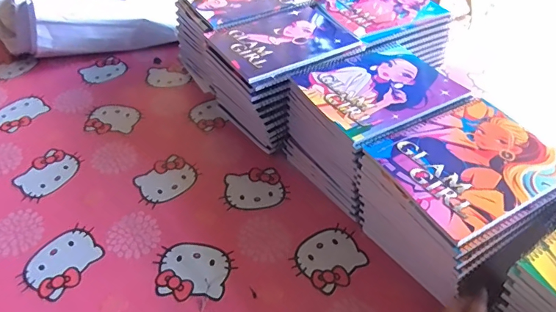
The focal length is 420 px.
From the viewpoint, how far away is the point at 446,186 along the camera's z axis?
43.0cm

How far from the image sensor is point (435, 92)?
54.3 centimetres

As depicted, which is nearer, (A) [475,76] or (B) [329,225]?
(B) [329,225]

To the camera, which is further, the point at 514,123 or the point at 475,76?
the point at 475,76

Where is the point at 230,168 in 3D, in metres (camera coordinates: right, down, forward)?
(-0.068, 0.018, 0.610)

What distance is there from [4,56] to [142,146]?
0.405 m

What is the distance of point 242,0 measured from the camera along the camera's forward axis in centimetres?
73.4

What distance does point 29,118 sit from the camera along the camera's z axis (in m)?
0.694

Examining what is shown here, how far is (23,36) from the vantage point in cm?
77.2

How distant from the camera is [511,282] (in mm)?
376

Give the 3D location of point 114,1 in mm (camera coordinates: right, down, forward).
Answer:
(-393, -373, 1005)

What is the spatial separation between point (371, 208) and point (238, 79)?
25.6 cm

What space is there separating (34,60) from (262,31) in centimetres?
46.8

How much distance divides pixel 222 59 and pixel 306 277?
329 mm

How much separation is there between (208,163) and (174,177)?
52 mm

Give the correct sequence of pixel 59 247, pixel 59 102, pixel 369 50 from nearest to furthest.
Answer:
pixel 59 247 < pixel 369 50 < pixel 59 102

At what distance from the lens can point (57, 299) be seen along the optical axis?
1.556 feet

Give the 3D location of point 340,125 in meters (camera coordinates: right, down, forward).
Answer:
(0.076, -0.037, 0.497)

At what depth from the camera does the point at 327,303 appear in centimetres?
47.0

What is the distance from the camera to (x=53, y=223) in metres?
0.546

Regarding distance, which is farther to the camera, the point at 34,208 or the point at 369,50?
the point at 369,50

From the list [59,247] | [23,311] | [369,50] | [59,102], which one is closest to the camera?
[23,311]

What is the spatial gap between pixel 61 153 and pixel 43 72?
0.748 ft
